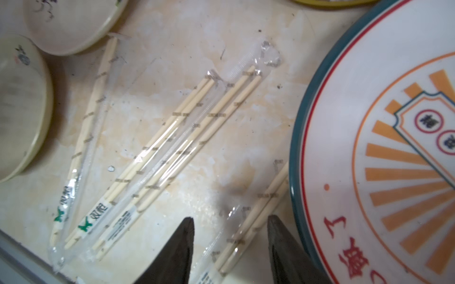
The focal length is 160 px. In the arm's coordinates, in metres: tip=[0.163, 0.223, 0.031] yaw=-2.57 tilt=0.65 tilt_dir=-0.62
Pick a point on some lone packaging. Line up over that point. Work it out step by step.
Lone packaging: pixel (219, 243)
Where the gripper would land: (238, 217)
Error right in the image ≈ -0.015 m
Error up in the image ≈ -0.018 m
Image right, in the arm's axes = (cos(yaw), sin(yaw)) = (cos(-2.57), sin(-2.57)) = (-0.841, -0.541)
Image up, in the arm's axes = (-sin(yaw), cos(yaw)) = (0.541, -0.841)
Move = error right × image right + error up × image up = -0.015 × (-0.841, -0.541) + (-0.018) × (0.541, -0.841) = (0.003, 0.023) m
Target = tip + move = (0.163, 0.223) + (0.003, 0.023) = (0.166, 0.246) m
Distance to move = √(0.003² + 0.023²) = 0.023 m
Already lined up (within 0.02 m)? 0.023 ≥ 0.02, so no
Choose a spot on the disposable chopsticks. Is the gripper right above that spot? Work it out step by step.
Disposable chopsticks: pixel (258, 208)
Where the gripper would land: (238, 217)
Error right in the image ≈ 0.014 m
Error up in the image ≈ 0.007 m
Image right, in the arm's axes = (cos(yaw), sin(yaw)) = (cos(-2.57), sin(-2.57)) = (-0.841, -0.541)
Image up, in the arm's axes = (-sin(yaw), cos(yaw)) = (0.541, -0.841)
Move = error right × image right + error up × image up = 0.014 × (-0.841, -0.541) + 0.007 × (0.541, -0.841) = (-0.008, -0.013) m
Target = tip + move = (0.163, 0.223) + (-0.008, -0.013) = (0.155, 0.210) m
Distance to move = √((-0.008)² + (-0.013)²) = 0.015 m
Lined up (within 0.02 m)? 0.015 < 0.02, so yes
